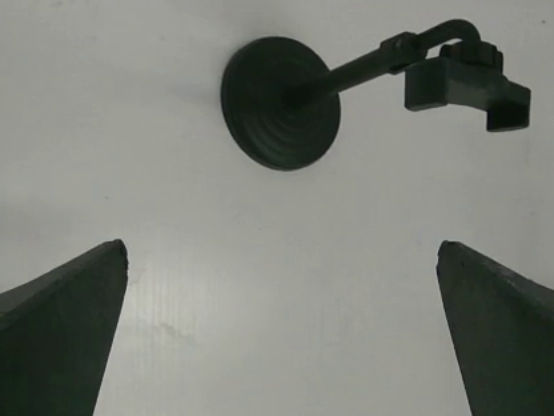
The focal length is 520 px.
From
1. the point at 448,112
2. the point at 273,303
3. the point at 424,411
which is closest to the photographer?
the point at 273,303

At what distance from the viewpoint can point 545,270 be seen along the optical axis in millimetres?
629

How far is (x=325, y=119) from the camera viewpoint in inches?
17.50

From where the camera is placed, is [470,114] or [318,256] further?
[470,114]

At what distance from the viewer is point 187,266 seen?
1.259 ft

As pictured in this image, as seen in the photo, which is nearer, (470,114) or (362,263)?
(362,263)

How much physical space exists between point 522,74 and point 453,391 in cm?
39.0

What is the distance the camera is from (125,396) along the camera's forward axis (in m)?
0.353

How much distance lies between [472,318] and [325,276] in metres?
0.331

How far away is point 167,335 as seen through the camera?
1.219 ft

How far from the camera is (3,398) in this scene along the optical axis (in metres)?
0.087

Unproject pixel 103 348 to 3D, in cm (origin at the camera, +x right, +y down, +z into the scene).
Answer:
(-4.4, 3.5, 13.3)

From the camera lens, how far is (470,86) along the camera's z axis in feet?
0.843

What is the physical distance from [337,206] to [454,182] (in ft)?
0.535

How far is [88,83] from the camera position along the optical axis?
0.355 metres

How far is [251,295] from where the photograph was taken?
410 mm

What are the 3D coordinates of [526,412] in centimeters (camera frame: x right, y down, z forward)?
(4.5, 3.7, 9.4)

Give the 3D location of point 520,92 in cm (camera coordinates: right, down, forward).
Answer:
(13.2, -6.2, 27.7)

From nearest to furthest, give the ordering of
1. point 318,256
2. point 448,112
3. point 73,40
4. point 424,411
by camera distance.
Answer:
1. point 73,40
2. point 318,256
3. point 424,411
4. point 448,112

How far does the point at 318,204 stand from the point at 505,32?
36.6 cm

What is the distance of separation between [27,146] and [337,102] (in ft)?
0.825

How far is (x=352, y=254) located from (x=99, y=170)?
229 millimetres

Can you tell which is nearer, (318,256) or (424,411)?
(318,256)
